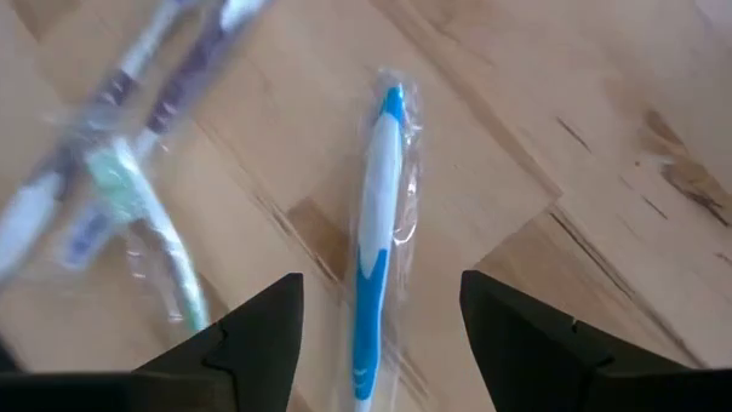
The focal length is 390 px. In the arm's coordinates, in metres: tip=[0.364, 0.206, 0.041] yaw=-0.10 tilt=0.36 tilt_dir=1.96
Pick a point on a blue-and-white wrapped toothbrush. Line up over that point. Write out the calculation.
Blue-and-white wrapped toothbrush: at (370, 230)
Going straight down, the gripper lands at: (398, 259)
Error right in the image ≈ -0.010 m
Error up in the image ≈ 0.012 m
Image right, in the arm's axes = (cos(yaw), sin(yaw)) = (cos(-0.10), sin(-0.10)) = (0.995, -0.100)
Image up, in the arm's axes = (-sin(yaw), cos(yaw)) = (0.100, 0.995)
Move = error right × image right + error up × image up = -0.010 × (0.995, -0.100) + 0.012 × (0.100, 0.995) = (-0.009, 0.013) m
New position = tip + move = (0.364, 0.206) + (-0.009, 0.013) = (0.355, 0.219) m
Length of the move = √((-0.009)² + 0.013²) = 0.016 m
Lined up to begin with (within 0.02 m)? 0.016 < 0.02, so yes
